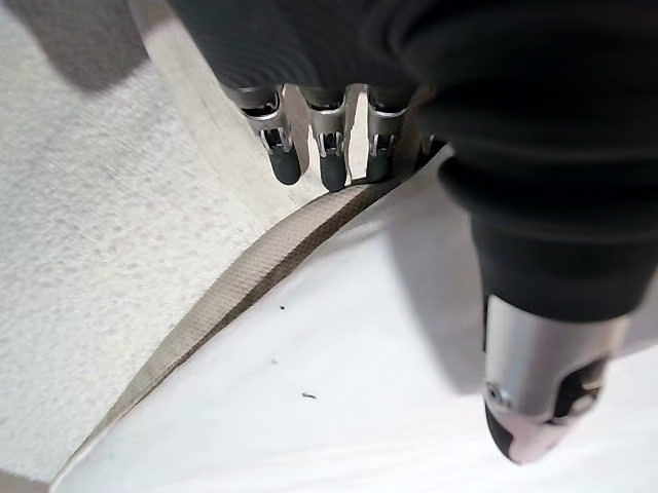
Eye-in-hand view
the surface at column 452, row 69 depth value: 5.7cm.
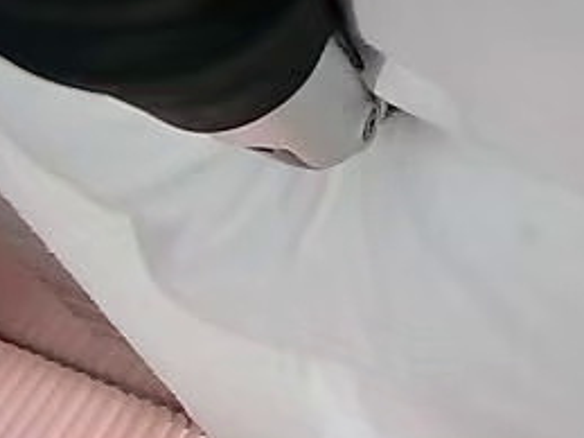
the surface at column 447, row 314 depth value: 19.3cm.
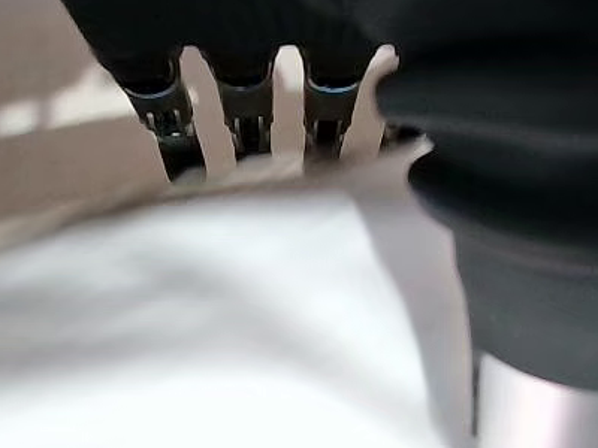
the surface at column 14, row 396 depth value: 10.4cm.
